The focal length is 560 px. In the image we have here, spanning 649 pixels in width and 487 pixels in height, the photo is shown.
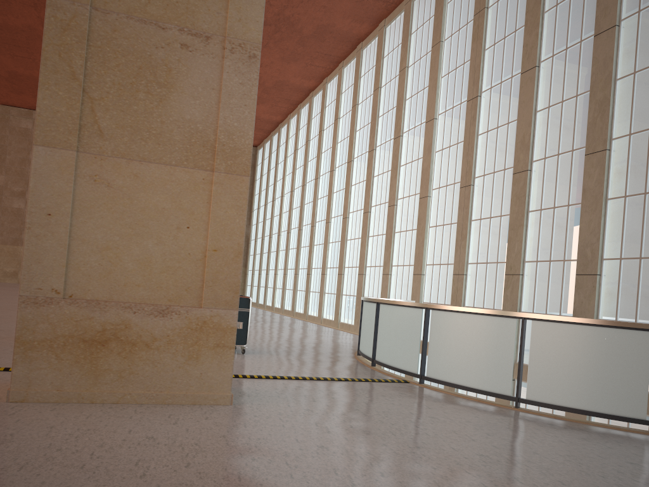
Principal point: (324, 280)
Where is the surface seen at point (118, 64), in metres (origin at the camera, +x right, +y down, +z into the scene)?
(-2.96, -3.09, 8.06)

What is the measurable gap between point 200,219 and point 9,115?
57.1 metres

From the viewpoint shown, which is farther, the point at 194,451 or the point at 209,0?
the point at 209,0

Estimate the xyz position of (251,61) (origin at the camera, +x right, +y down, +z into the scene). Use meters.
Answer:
(-1.12, -3.37, 8.66)

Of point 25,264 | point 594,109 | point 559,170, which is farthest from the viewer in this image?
point 559,170

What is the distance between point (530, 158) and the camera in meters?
18.7

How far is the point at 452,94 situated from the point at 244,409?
64.7 feet

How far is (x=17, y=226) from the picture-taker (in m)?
55.6

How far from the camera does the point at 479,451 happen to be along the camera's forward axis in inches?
281

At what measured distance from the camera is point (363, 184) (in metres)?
32.6

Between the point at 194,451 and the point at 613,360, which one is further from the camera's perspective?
the point at 613,360

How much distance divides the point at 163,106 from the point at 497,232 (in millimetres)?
14773

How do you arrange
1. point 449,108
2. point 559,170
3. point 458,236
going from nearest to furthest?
point 559,170
point 458,236
point 449,108

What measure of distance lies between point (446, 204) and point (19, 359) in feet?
62.6

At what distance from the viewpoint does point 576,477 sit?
250 inches

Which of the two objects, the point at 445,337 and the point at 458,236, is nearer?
the point at 445,337

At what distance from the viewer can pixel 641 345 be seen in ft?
30.2

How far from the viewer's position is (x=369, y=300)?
1520 centimetres

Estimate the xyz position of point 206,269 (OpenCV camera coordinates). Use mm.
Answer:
(-1783, -167, 8461)

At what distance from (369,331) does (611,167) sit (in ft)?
26.8

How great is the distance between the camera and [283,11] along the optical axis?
31643 millimetres

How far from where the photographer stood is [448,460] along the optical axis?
659 cm

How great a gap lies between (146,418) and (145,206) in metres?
3.02
